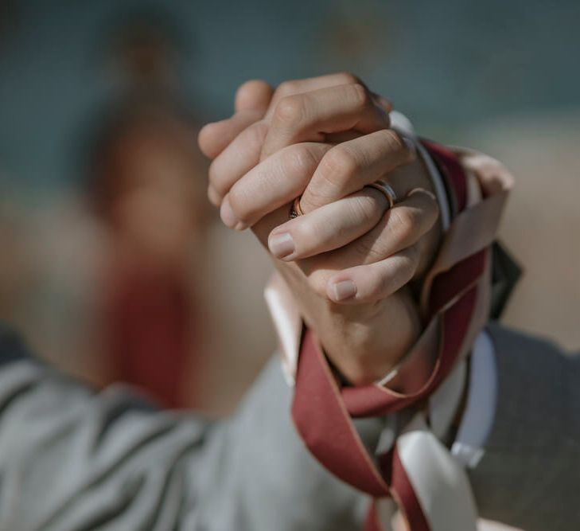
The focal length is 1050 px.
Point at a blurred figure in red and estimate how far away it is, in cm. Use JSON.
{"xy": [151, 221], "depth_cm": 320.0}
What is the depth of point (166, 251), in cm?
318.8
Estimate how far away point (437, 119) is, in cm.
297.5
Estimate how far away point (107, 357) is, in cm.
318.5
